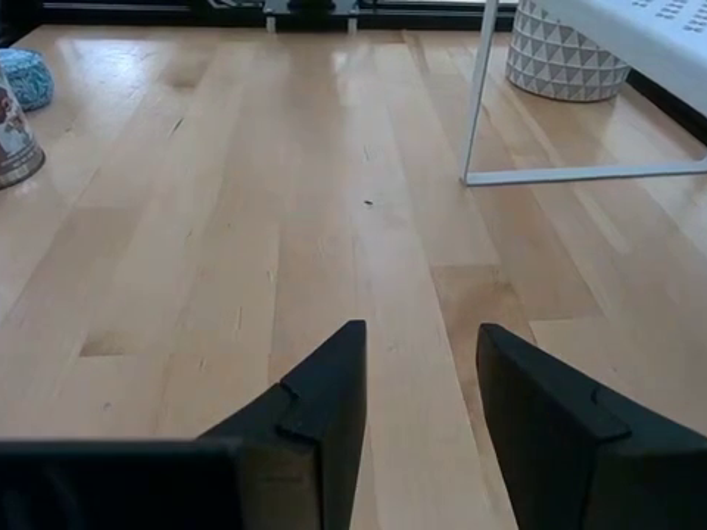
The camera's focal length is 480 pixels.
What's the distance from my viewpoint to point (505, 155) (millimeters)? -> About 397 mm.
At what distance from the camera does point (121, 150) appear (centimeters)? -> About 39.4 cm.
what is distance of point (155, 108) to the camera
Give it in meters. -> About 0.454 m.
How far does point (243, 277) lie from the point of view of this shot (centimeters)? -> About 28.6 cm.
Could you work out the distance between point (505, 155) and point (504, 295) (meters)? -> About 0.169 m.
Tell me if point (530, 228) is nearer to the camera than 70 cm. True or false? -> True.
